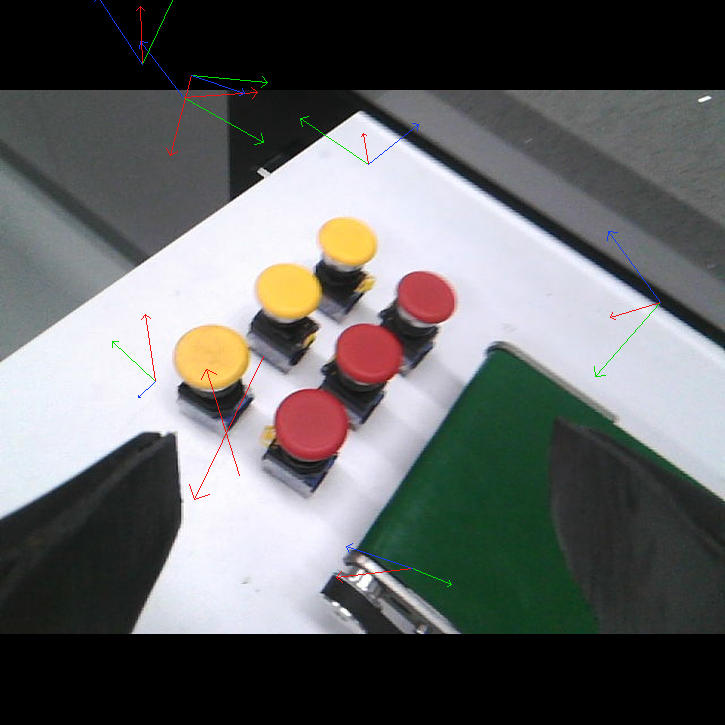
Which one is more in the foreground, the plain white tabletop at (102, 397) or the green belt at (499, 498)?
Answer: The green belt.
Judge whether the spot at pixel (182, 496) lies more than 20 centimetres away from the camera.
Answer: Yes.
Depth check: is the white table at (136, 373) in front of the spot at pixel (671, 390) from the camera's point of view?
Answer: Yes.
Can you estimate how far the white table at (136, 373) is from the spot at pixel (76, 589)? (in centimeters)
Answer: 30.1 centimetres.
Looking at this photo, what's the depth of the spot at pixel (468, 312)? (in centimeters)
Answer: 42.9 centimetres.
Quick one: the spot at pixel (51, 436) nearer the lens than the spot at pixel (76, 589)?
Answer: No.
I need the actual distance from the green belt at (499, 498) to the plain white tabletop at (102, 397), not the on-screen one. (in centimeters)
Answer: 23.9 centimetres.
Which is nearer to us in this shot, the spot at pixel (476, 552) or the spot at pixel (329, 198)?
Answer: The spot at pixel (476, 552).
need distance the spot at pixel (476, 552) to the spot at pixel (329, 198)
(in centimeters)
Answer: 30.2 centimetres.
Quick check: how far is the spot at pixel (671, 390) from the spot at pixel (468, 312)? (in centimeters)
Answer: 16.7 centimetres.
